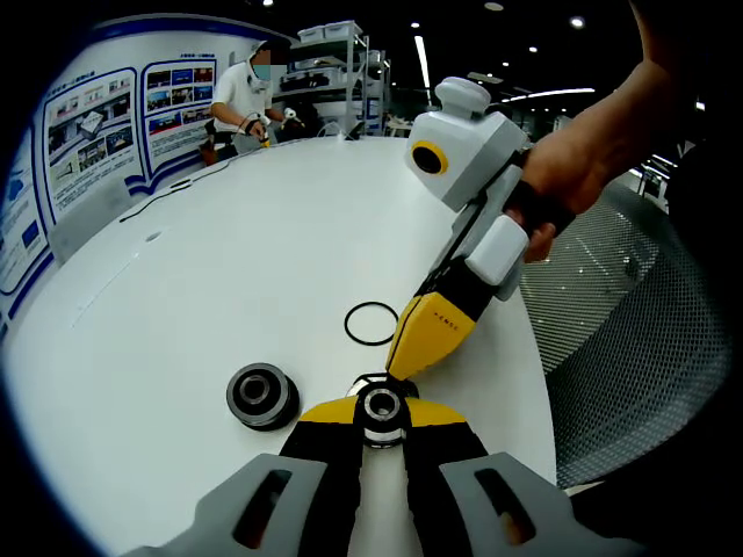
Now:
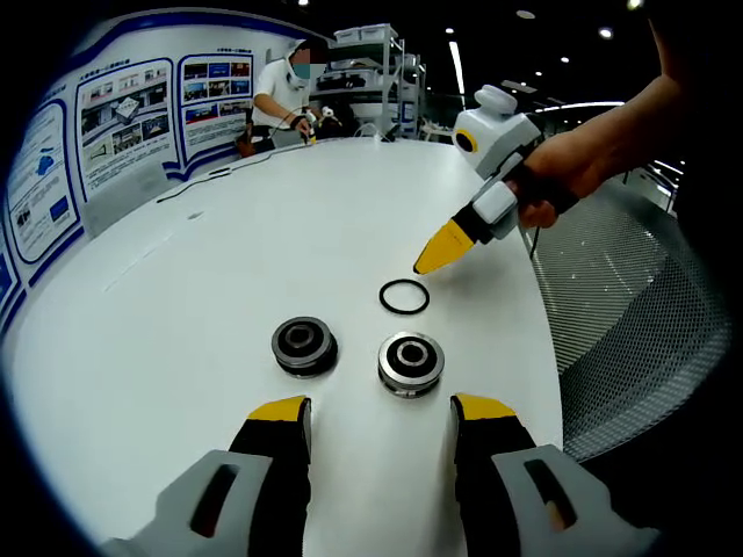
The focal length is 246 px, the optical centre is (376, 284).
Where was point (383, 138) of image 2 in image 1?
[347, 137]
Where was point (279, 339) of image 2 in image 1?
[234, 392]
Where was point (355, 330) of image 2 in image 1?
[318, 371]
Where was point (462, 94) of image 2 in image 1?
[427, 88]
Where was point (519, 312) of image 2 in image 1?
[502, 329]
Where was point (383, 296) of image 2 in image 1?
[349, 324]
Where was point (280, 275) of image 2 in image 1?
[235, 306]
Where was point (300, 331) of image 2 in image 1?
[254, 383]
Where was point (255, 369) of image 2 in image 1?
[217, 422]
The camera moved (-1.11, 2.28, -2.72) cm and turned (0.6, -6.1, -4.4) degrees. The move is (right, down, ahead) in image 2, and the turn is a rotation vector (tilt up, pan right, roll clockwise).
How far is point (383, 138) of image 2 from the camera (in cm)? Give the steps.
Match in image 1: (347, 137)
Lens distortion: too large to triangulate
Estimated depth ≈ 130.3 cm
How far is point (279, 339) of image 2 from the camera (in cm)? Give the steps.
Match in image 1: (234, 392)
Lens distortion: too large to triangulate
Estimated depth ≈ 15.4 cm
